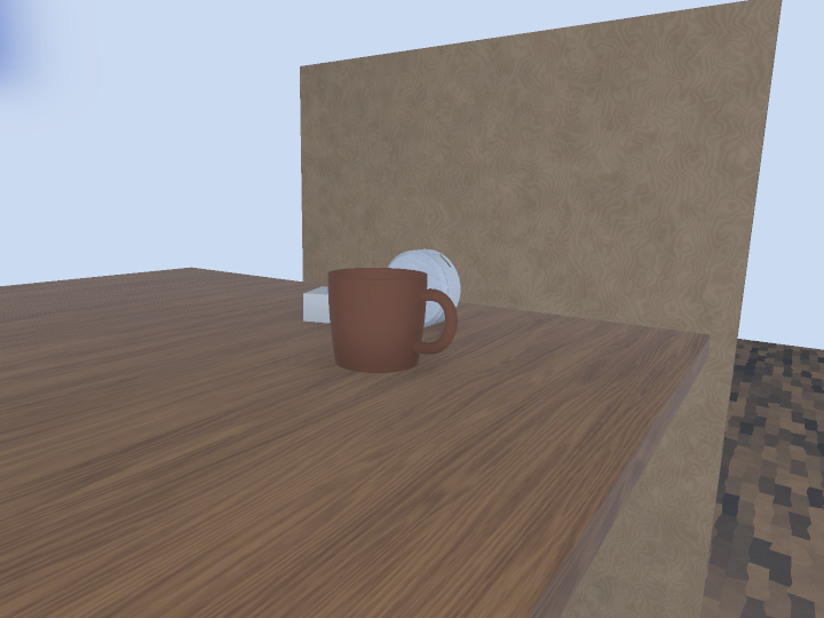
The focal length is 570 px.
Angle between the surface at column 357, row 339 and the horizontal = 84°
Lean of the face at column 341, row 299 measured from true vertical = 2°
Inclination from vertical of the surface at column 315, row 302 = 0°
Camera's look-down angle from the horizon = 11°
